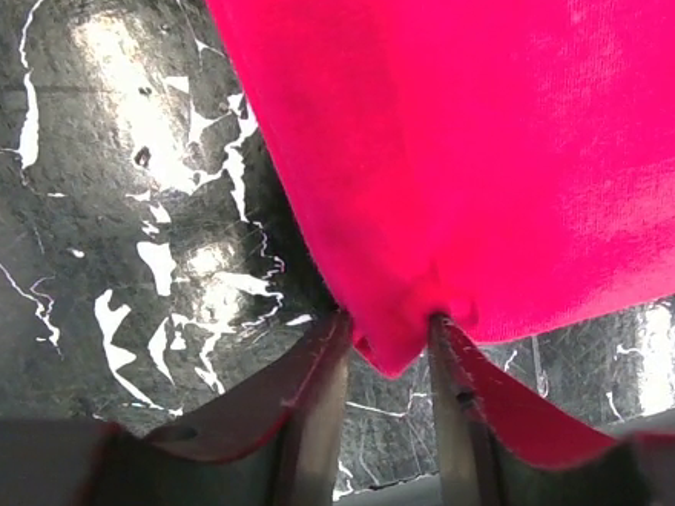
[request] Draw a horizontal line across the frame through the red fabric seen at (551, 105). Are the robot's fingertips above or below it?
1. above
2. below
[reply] 2
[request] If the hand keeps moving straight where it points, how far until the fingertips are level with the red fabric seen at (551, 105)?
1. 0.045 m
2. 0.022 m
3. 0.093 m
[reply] 2
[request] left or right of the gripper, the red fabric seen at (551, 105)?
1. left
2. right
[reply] 2
